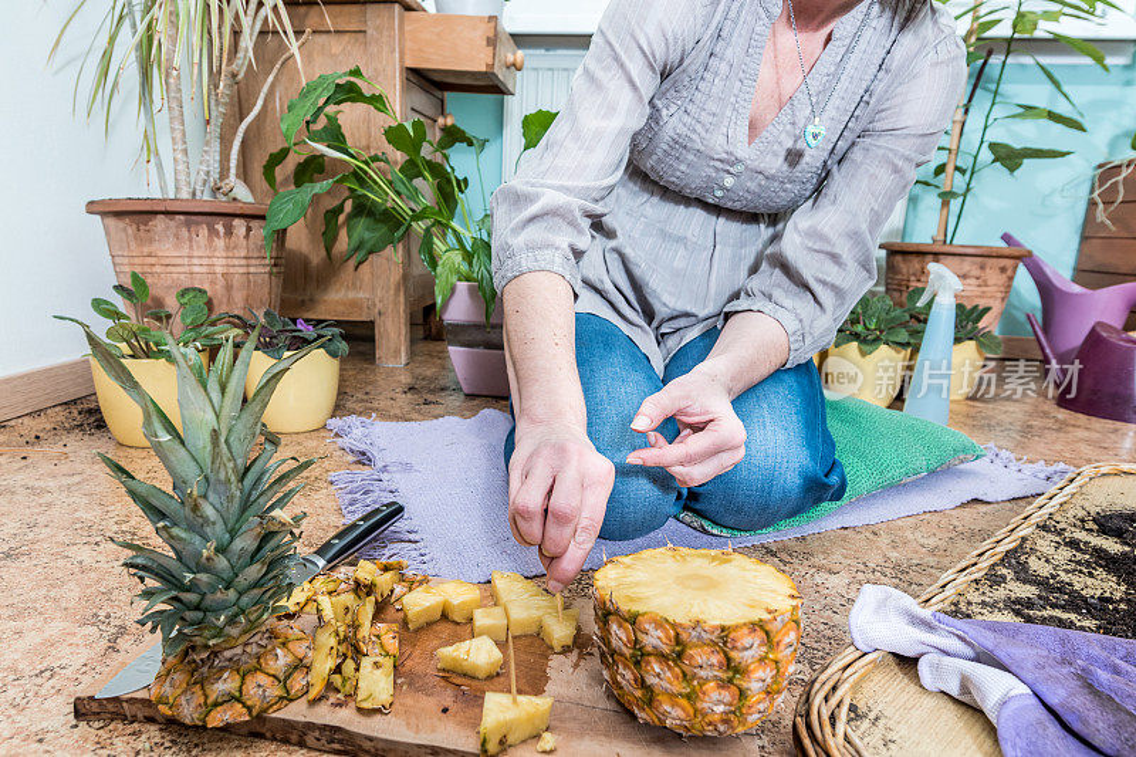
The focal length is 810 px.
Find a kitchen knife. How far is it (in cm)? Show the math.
Pixel: (297, 575)
Edge pixels: (95, 698), (402, 507)
Size in pixels = √((402 − 95)² + (698 − 507)²) = 362 px
Actual size ≈ 26.2 cm
Depth = focal length × actual size ÷ size in pixels = 810 × 26.2 ÷ 362 = 58.6 cm
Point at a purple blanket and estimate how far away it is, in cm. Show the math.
Pixel: (476, 496)
Edge pixels: (334, 485), (1067, 473)
Size in pixels = √((1067 − 334)² + (485 − 473)²) = 733 px
Actual size ≈ 81.0 cm
Depth = focal length × actual size ÷ size in pixels = 810 × 81.0 ÷ 733 = 89.5 cm
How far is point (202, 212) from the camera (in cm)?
105.1
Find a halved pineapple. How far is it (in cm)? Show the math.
Pixel: (696, 636)
Edge pixels: (595, 605), (791, 666)
Size in pixels = √((791 − 595)² + (666 − 605)²) = 205 px
Actual size ≈ 11.2 cm
Depth = focal length × actual size ÷ size in pixels = 810 × 11.2 ÷ 205 = 44.3 cm
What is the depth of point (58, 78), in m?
1.073
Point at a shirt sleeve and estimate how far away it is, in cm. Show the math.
Pixel: (855, 206)
Edge pixels: (787, 365), (957, 39)
Size in pixels = √((957 − 787)² + (365 − 39)²) = 368 px
Actual size ≈ 34.8 cm
Depth = focal length × actual size ÷ size in pixels = 810 × 34.8 ÷ 368 = 76.6 cm
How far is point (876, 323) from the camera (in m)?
1.368
